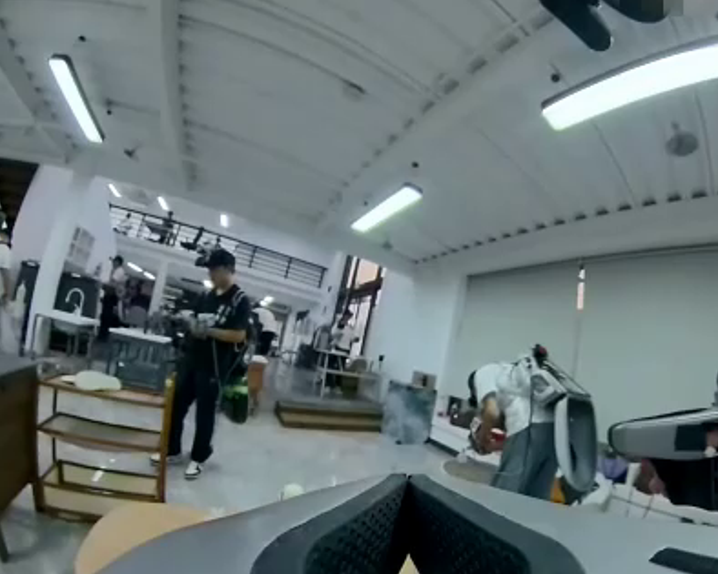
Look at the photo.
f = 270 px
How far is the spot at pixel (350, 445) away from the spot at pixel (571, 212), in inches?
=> Roughly 137 in
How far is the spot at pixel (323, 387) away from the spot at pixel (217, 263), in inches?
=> Roughly 114 in
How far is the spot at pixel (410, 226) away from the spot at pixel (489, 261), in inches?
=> Roughly 44 in
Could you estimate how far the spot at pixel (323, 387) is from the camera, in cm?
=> Roughly 410 cm
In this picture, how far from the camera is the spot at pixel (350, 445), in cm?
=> Roughly 282 cm
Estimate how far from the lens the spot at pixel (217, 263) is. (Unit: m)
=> Roughly 1.79 m
